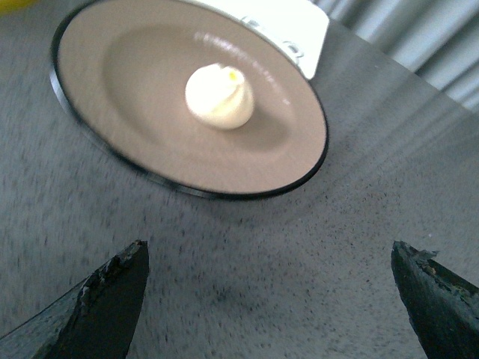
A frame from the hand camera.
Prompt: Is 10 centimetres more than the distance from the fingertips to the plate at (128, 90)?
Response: no

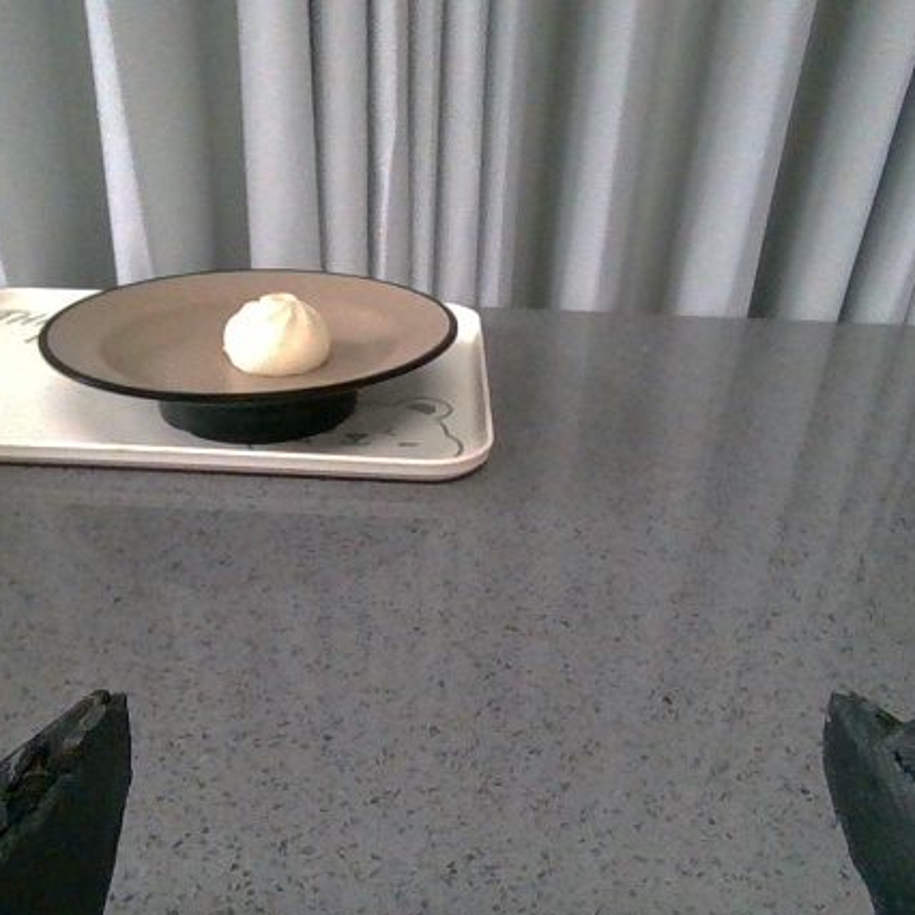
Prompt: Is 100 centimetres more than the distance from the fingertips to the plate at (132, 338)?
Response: yes

